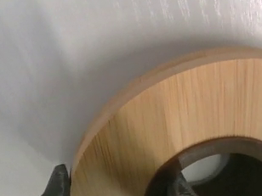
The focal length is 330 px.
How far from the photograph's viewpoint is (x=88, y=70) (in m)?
0.13

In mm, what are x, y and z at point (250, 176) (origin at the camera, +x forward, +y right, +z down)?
(145, 53, 35)

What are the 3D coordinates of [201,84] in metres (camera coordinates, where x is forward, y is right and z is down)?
(0.111, 0.023, -0.004)

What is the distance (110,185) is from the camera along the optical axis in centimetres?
12.3

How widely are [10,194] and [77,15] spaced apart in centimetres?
9.4

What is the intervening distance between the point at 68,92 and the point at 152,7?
1.81 inches

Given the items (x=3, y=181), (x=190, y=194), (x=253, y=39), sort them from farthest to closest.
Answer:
(x=3, y=181), (x=253, y=39), (x=190, y=194)

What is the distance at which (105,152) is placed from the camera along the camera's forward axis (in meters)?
0.12

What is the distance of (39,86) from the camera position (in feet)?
0.43

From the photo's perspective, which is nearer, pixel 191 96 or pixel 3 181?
pixel 191 96

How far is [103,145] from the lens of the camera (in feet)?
0.38

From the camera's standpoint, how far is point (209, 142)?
0.12 meters

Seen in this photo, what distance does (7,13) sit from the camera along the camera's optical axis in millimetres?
117

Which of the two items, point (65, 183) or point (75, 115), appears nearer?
point (65, 183)

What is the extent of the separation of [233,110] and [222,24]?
0.03m

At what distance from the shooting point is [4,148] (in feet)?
0.47

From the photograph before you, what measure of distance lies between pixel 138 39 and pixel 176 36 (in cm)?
1.4

